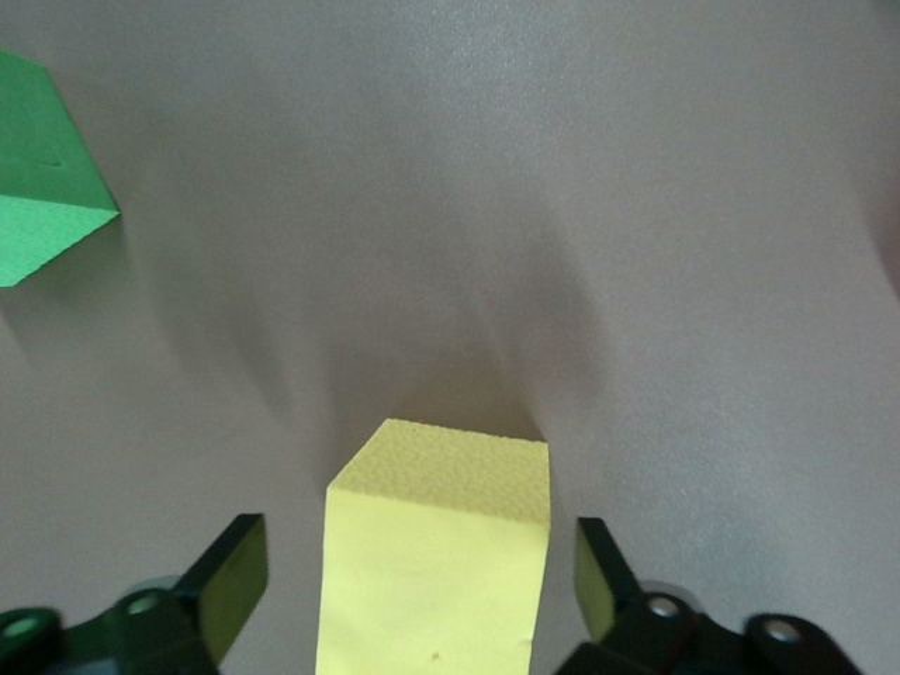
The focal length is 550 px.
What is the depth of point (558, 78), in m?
0.174
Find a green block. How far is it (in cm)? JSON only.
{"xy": [54, 196], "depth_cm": 18.0}
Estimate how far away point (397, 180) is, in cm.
18.8
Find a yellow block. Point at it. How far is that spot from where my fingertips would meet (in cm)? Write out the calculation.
Where the fingertips would meet: at (420, 549), depth ~ 16.4 cm
Yellow block: at (439, 512), depth ~ 14.0 cm
Forward = object depth - fingertip depth = 14.0 - 16.4 = -2.4 cm
Right of the fingertips ~ 0.6 cm
Down from the fingertips ~ -1.9 cm
Distance = sqrt(forward**2 + right**2 + down**2) = sqrt((-2.4)**2 + 0.6**2 + (-1.9)**2) = 3.1 cm
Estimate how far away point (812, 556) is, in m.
0.187
